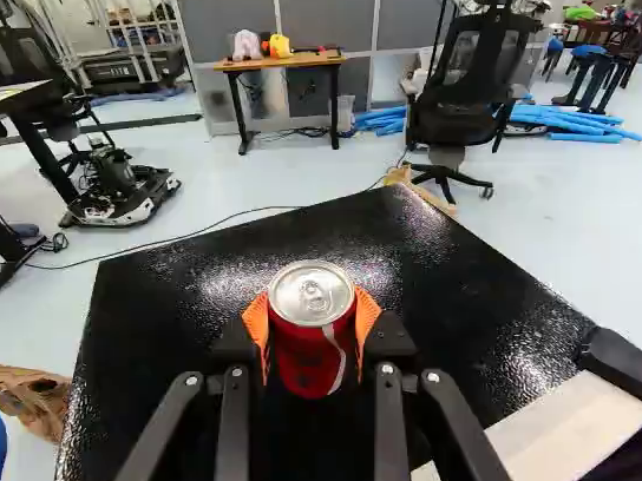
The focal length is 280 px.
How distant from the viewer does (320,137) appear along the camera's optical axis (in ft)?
9.458

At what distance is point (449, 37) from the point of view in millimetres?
1402

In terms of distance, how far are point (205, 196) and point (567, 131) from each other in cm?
316.4

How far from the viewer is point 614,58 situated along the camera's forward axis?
8.586 feet

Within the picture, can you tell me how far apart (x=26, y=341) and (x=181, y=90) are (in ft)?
15.737

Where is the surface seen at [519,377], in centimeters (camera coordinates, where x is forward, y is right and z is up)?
(23.2, 16.4, -11.4)

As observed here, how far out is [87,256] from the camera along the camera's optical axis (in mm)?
1553

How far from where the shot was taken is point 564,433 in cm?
19.7

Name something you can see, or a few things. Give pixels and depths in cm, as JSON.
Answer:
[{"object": "can", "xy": [308, 358], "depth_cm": 17.7}]

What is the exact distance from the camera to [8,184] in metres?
2.370

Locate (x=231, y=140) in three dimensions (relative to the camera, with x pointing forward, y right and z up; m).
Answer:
(2.925, -0.920, 1.023)

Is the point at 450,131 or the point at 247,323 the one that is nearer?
the point at 247,323

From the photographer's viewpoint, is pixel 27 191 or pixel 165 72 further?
pixel 165 72

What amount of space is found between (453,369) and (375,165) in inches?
89.08

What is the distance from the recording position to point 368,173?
224.9 cm

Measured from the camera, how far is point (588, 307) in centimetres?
124.0

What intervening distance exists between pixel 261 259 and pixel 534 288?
1.011ft

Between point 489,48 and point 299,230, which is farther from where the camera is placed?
point 489,48
